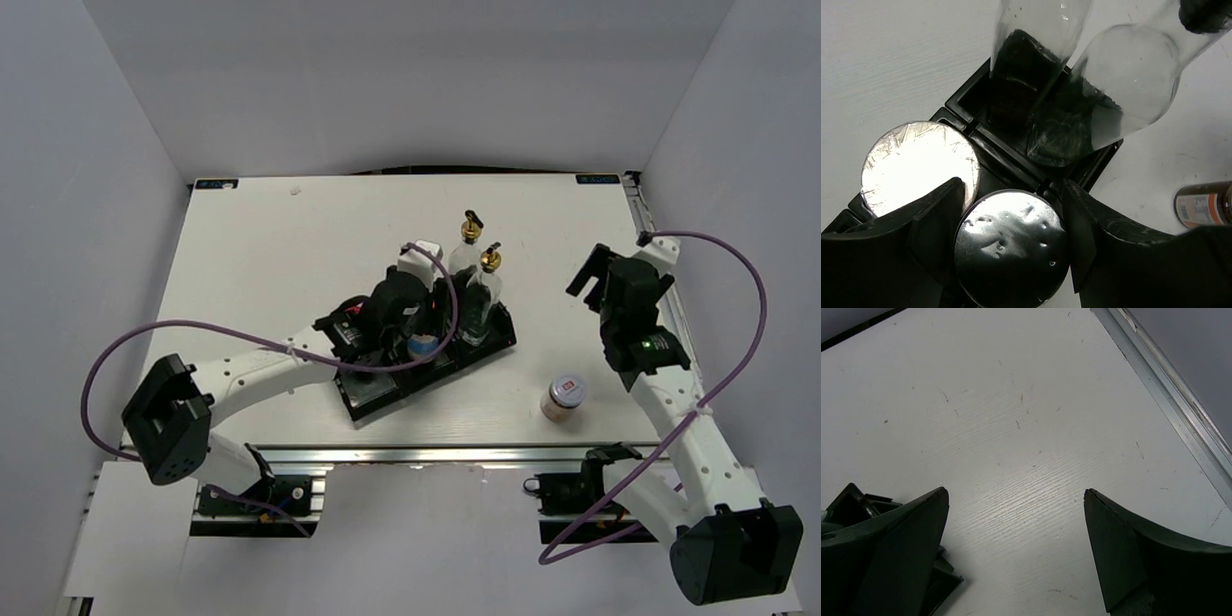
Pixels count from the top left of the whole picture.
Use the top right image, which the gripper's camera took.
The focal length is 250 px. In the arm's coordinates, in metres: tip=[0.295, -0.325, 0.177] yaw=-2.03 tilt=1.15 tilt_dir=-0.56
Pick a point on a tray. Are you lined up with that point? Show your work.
Tray: at (1007, 159)
Going straight down, the gripper lands at: (990, 203)
Gap right in the picture ≈ 0.009 m
Gap up in the picture ≈ 0.037 m
Picture right, in the arm's axes = (cos(yaw), sin(yaw)) = (cos(-2.03), sin(-2.03)) = (-0.443, -0.896)
Picture up, in the arm's axes = (-sin(yaw), cos(yaw)) = (0.896, -0.443)
Move = gap right * picture right + gap up * picture up = 0.009 * (-0.443, -0.896) + 0.037 * (0.896, -0.443) = (0.029, -0.024) m
Goal = tip + move = (0.295, -0.325) + (0.029, -0.024) = (0.324, -0.349) m
Length of the move = sqrt(0.029^2 + (-0.024)^2) = 0.038 m
Lined up (within 0.02 m)? 0.038 >= 0.02, so no
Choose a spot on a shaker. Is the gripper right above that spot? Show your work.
Shaker: at (1010, 247)
Going straight down, the gripper lands at: (990, 203)
Gap right in the picture ≈ -0.006 m, ignoring height (the point only appears right of the landing spot because of the viewpoint)
Gap up in the picture ≈ -0.032 m
Picture right, in the arm's axes = (cos(yaw), sin(yaw)) = (cos(-2.03), sin(-2.03)) = (-0.443, -0.896)
Picture up, in the arm's axes = (-sin(yaw), cos(yaw)) = (0.896, -0.443)
Move = gap right * picture right + gap up * picture up = -0.006 * (-0.443, -0.896) + (-0.032) * (0.896, -0.443) = (-0.026, 0.020) m
Goal = tip + move = (0.295, -0.325) + (-0.026, 0.020) = (0.269, -0.305) m
Length of the move = sqrt((-0.026)^2 + 0.020^2) = 0.033 m
Lined up (within 0.02 m)? 0.033 >= 0.02, so no
